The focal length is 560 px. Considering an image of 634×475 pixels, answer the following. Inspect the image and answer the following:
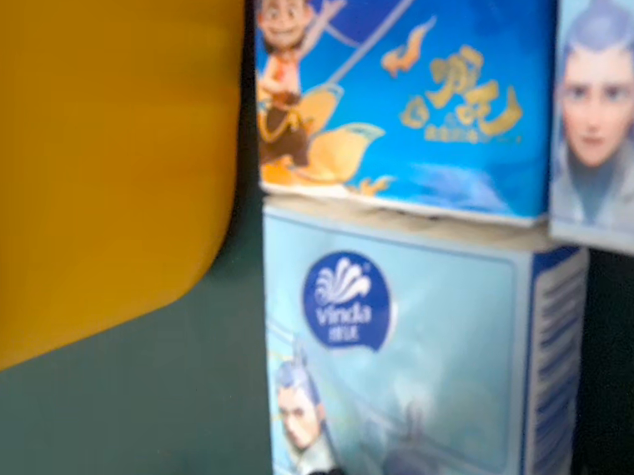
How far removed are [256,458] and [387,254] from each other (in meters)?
0.102

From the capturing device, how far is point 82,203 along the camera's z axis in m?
0.121

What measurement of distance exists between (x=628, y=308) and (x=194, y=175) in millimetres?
98

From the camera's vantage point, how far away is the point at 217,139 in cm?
14.2

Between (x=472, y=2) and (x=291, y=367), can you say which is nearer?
(x=472, y=2)

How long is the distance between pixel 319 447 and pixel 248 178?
0.238 ft

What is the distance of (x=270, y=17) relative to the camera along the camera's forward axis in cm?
8.9

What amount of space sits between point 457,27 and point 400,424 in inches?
2.08

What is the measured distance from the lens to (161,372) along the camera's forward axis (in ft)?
0.640

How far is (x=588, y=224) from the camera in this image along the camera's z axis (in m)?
0.059

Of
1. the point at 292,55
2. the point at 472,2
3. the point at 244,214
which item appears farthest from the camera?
the point at 244,214

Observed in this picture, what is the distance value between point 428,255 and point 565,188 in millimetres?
21

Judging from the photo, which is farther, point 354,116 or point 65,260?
point 65,260

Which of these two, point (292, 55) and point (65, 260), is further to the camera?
point (65, 260)

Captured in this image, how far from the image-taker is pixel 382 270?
0.265ft

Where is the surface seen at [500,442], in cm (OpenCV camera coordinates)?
(2.5, 2.5, 7.2)

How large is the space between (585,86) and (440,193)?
0.022 m

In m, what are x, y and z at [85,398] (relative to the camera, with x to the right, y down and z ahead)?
(-0.083, 0.056, 0.239)

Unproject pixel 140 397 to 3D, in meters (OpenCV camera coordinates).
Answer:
(-0.055, 0.049, 0.207)

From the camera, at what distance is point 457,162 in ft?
0.227

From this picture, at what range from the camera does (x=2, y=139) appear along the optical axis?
10.7 cm

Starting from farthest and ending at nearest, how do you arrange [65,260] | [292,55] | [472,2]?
[65,260] → [292,55] → [472,2]

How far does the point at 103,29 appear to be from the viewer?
115 millimetres
